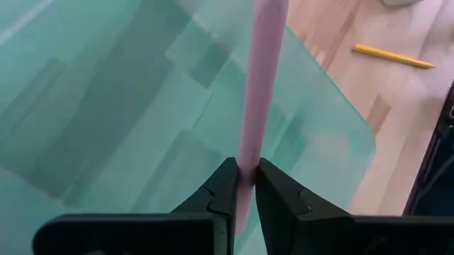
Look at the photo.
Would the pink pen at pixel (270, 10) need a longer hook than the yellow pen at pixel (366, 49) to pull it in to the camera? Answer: no
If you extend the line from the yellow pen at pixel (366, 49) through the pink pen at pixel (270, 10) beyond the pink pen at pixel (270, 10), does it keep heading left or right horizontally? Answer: left
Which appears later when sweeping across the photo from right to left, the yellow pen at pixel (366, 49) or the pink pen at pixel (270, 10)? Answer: the pink pen
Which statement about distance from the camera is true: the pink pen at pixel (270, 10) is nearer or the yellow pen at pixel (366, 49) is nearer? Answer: the pink pen is nearer
